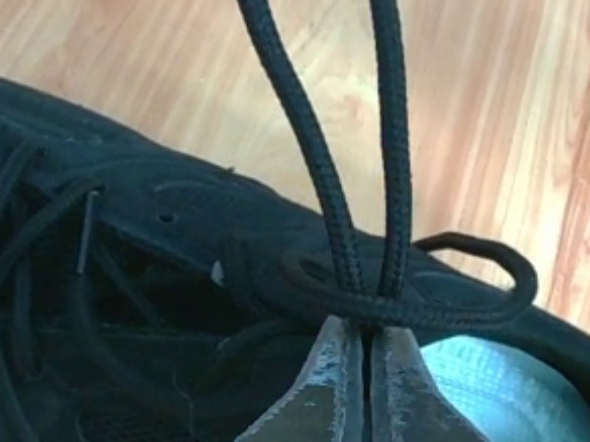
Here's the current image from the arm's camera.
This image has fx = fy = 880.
> Roughly how far is pixel (296, 257) from pixel (485, 196) in the actual scene? Give it in m. Leave out the unit.
0.173
> Roughly how far is pixel (494, 348) from pixel (239, 414) in the actual scene? Give it in m. Leave out the unit.
0.072
> Roughly how far is pixel (380, 430) from pixel (156, 321) in the actual scene? Give it in m. Leave out the unit.
0.085
> which one is more distant pixel (485, 196) or pixel (239, 414)
pixel (485, 196)
> which one closer to camera, pixel (296, 257) or pixel (142, 93)?
pixel (296, 257)
> What's the depth of pixel (494, 348) in this frame? Give it in m. Leave out the unit.
0.209
> Report the depth value at pixel (156, 321). Give it in m. Leave out the unit.
0.173
> Please tell me the depth of pixel (380, 430) as seen from the camera. Give it in m. Leave out the unit.
0.095
